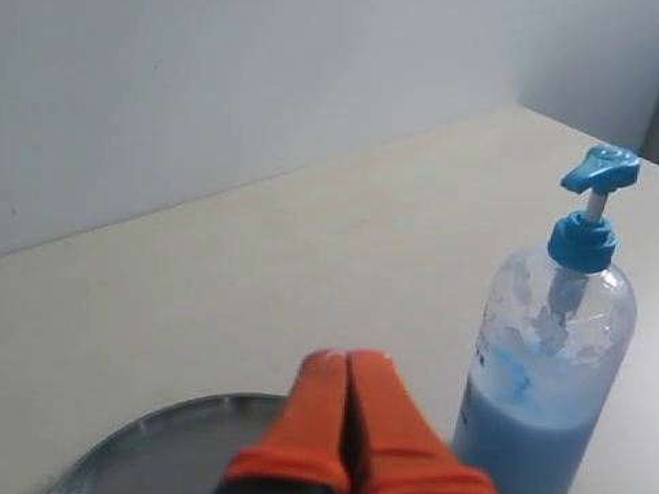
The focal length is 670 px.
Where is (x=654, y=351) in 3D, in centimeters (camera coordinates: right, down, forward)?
(28.8, 9.2, 59.8)

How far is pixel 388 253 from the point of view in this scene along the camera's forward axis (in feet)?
2.28

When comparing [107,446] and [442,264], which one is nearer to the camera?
[107,446]

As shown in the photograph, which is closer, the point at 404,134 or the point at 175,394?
the point at 175,394

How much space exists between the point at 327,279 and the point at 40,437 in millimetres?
279

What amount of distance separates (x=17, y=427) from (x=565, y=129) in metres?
0.81

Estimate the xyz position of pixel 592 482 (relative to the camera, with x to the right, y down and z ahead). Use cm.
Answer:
(18.6, 16.6, 48.2)

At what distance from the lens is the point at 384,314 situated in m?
0.62

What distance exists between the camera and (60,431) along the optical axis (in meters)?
0.50

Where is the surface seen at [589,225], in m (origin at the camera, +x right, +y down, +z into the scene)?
(0.143, -0.012, 0.368)

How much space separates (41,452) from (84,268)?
216mm

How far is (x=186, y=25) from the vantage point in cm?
66.4

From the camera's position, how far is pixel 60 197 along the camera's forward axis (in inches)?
26.60

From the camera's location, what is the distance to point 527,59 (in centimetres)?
104.6

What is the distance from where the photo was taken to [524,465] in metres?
0.43

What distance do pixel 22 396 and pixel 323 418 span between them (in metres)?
0.50

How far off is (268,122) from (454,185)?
0.786 feet

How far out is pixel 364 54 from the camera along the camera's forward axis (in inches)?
32.53

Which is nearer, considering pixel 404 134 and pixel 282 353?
pixel 282 353

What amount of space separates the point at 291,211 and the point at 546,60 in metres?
0.57

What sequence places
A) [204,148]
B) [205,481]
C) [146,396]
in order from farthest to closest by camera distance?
[204,148]
[146,396]
[205,481]

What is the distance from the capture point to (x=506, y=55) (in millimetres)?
1007

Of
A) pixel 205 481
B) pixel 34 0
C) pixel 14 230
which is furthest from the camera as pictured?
pixel 14 230
